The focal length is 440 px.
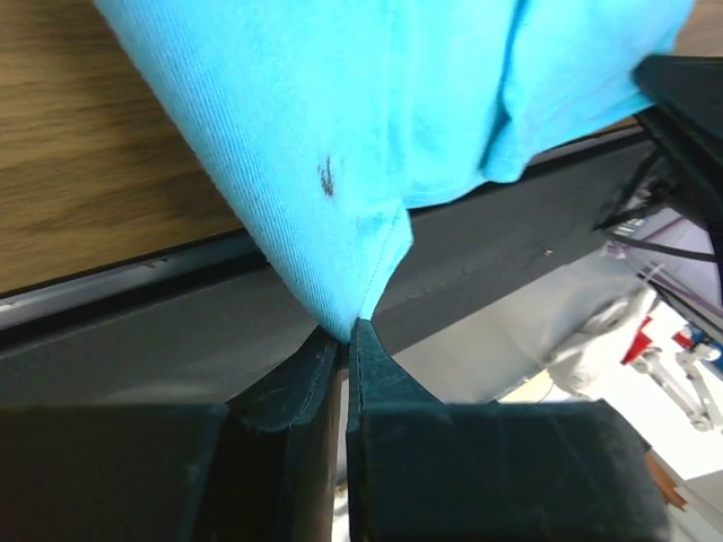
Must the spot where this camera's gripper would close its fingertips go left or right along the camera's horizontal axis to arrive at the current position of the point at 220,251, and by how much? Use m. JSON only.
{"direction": "left", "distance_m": 0.040}

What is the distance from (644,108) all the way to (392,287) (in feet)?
0.493

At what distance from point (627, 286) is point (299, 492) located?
2.549ft

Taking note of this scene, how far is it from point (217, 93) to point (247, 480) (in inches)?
3.06

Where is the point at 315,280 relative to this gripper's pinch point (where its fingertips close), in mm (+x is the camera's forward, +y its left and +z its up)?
(-22, 8, 15)

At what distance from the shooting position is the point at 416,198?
0.171 meters

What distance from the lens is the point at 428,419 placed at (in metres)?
0.034

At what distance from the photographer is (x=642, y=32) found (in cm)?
18.2

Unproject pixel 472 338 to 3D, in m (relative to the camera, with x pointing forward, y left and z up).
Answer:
(0.394, -0.096, -0.054)

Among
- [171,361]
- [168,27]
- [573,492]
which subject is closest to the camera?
[573,492]

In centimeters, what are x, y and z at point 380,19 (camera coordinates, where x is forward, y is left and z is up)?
(11.1, -0.4, 6.5)

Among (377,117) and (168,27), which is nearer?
(168,27)

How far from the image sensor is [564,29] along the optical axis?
0.497ft

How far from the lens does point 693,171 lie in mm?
203

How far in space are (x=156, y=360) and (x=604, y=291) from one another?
25.82 inches

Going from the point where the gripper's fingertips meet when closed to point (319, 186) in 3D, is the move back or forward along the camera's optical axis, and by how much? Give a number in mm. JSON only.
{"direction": "back", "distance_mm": 23}

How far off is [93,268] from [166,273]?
23 millimetres

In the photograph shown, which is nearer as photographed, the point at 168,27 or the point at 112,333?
the point at 168,27

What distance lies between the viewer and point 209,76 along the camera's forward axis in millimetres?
90

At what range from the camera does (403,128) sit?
143 millimetres

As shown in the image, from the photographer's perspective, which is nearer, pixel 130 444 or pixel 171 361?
pixel 130 444

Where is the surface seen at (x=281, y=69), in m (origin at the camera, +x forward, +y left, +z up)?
(0.103, 0.019, 0.049)

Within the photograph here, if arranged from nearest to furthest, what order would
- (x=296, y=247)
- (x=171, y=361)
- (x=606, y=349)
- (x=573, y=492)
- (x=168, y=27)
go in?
(x=573, y=492) < (x=168, y=27) < (x=296, y=247) < (x=171, y=361) < (x=606, y=349)

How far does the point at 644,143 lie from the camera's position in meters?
0.304

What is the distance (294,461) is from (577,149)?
0.253 m

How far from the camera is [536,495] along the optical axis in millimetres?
30

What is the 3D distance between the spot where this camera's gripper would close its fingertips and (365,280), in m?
0.017
